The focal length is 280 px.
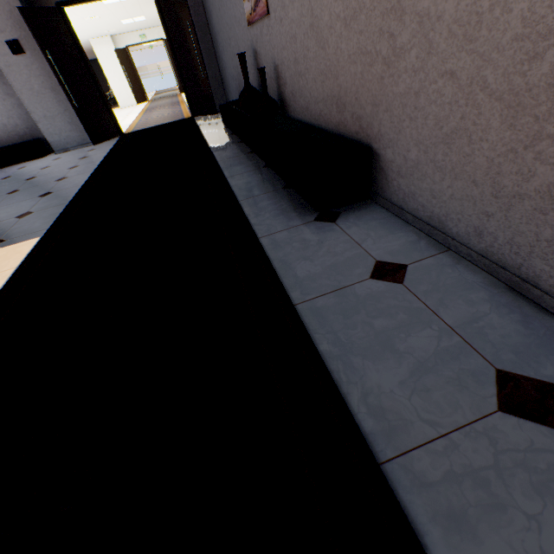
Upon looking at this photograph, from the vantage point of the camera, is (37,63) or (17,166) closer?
(37,63)

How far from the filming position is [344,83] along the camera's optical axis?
2.01 meters

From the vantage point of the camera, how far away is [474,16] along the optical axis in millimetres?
1060

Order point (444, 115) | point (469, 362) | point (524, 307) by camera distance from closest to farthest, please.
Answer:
point (469, 362) < point (524, 307) < point (444, 115)

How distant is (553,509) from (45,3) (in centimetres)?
958

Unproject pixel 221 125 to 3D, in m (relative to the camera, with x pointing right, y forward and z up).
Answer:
(-1.18, 5.86, 3.21)

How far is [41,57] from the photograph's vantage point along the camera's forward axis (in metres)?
5.78

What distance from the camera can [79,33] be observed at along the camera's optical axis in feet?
38.8

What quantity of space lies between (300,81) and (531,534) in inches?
128

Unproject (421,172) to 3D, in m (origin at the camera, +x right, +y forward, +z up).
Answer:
(0.82, 1.58, 0.60)

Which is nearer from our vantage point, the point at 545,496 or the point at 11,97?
the point at 545,496

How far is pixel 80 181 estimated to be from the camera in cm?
423

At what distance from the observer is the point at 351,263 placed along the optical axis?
5.23ft

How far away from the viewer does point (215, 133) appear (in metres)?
5.23

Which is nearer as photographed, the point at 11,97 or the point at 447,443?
the point at 447,443

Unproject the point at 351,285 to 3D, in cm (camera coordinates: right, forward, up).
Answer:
(39, 146, -4)

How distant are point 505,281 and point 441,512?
3.36 feet

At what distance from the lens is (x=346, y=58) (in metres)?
1.89

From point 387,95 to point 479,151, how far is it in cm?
71

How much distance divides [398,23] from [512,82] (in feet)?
2.39

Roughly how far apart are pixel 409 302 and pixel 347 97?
1.61 m

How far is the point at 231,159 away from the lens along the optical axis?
3.69 m

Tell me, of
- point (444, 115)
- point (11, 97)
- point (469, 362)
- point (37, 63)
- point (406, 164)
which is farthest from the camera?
point (11, 97)
